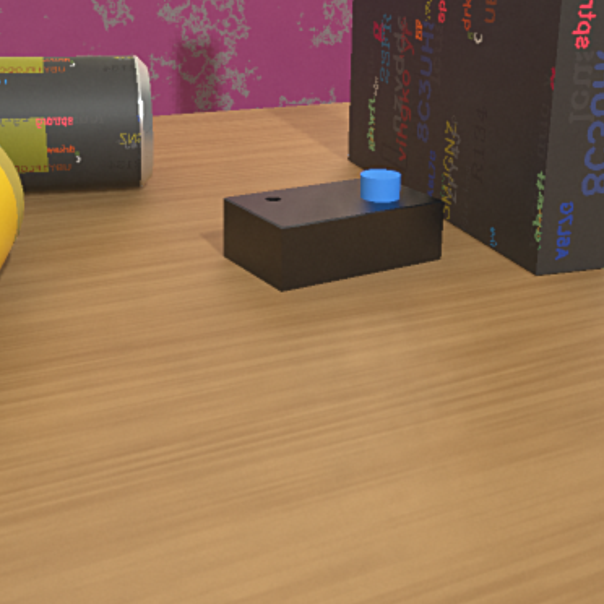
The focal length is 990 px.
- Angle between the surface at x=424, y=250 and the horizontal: 90 deg
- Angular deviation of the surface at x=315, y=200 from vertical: 90 deg
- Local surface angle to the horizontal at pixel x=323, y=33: 90 deg
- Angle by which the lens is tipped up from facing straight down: 68 deg
